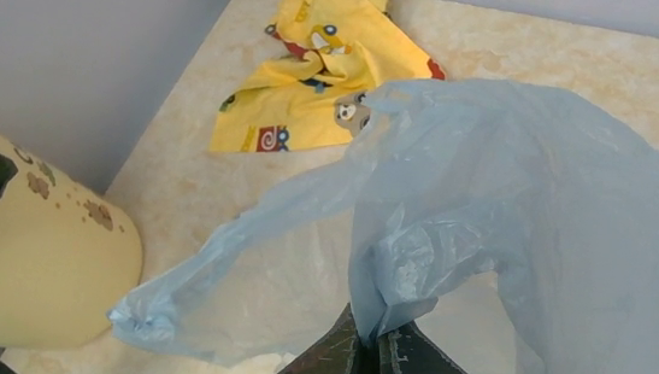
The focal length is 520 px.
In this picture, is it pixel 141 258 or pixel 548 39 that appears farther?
pixel 141 258

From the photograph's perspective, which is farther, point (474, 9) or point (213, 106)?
point (213, 106)

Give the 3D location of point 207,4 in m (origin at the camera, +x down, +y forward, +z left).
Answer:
(-0.309, 0.938, 0.203)

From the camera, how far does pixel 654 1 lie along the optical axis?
54.8cm

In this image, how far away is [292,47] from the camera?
0.715m

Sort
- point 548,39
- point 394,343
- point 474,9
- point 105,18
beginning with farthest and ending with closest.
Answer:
point 105,18
point 474,9
point 548,39
point 394,343

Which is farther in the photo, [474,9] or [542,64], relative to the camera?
[474,9]

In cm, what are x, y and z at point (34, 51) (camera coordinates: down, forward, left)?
(-17.6, 74.2, 38.3)

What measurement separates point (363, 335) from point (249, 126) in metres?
0.670

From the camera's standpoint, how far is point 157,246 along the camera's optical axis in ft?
2.399

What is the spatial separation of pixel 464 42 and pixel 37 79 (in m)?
0.572

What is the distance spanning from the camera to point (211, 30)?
0.883m

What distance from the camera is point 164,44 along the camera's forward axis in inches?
35.15

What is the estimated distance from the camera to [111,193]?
0.809m

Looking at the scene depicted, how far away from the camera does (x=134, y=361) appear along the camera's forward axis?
26.18 inches

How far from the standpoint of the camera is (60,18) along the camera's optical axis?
758 millimetres

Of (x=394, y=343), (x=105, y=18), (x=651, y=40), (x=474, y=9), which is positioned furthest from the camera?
(x=105, y=18)

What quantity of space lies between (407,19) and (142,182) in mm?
445

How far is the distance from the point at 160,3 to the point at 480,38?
0.504 metres

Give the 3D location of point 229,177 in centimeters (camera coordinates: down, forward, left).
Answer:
(-1.1, 73.4, 13.3)

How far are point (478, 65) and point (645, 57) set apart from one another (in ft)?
0.636

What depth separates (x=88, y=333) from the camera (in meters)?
0.688

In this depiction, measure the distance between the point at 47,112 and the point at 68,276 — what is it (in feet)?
0.903
